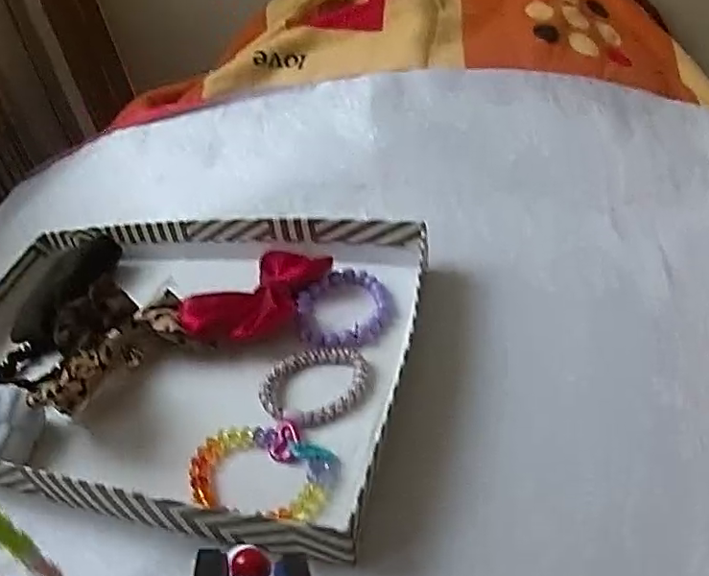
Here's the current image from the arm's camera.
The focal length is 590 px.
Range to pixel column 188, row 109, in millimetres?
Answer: Around 559 millimetres.
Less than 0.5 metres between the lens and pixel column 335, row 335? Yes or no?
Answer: Yes.
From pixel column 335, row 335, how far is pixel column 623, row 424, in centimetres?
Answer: roughly 17.6 centimetres
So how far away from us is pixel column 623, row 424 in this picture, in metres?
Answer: Somewhere near 0.290 metres.
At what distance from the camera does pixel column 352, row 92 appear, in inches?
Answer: 20.4 inches.
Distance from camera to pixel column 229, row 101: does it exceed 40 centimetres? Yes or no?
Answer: Yes.
